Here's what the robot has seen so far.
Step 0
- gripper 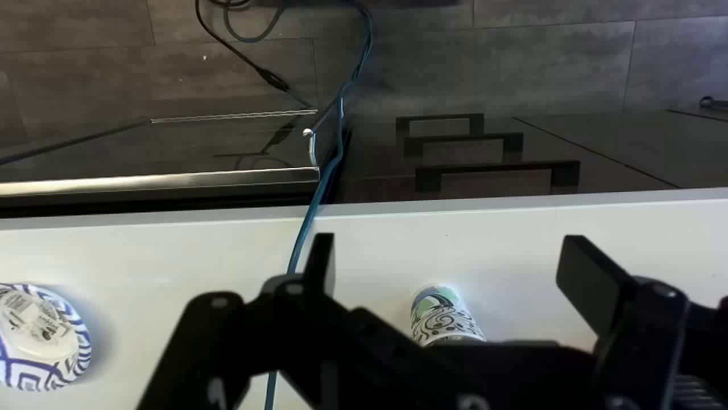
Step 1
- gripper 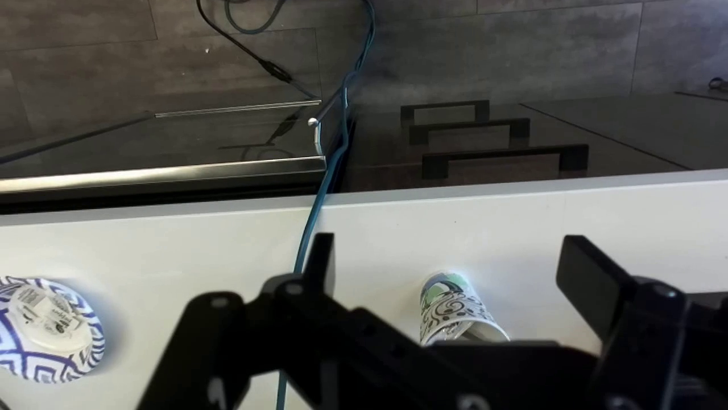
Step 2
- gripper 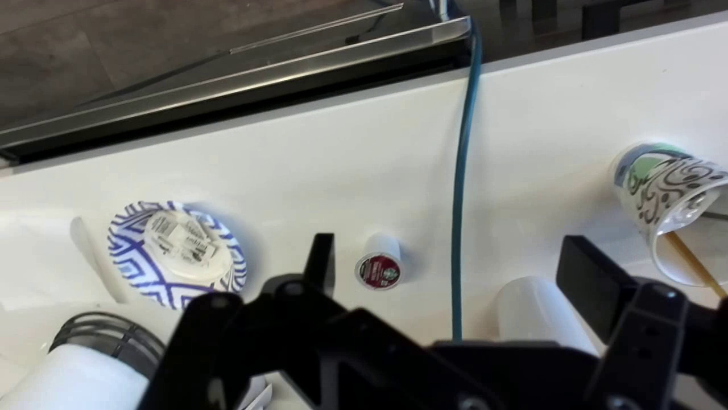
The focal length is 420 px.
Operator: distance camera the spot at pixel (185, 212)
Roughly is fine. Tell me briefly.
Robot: Looks like 420 mm.
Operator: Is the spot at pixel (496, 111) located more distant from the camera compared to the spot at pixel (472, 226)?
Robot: No
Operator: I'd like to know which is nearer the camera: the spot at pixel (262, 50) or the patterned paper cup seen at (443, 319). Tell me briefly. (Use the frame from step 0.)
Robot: The patterned paper cup seen at (443, 319) is closer to the camera.
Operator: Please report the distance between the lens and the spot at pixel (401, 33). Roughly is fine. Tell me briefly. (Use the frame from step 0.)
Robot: Around 1275 mm.
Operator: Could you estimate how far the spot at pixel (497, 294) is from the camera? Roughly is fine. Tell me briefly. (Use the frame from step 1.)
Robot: Approximately 490 mm.
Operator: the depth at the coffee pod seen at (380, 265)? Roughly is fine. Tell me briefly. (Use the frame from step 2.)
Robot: Close to 415 mm.
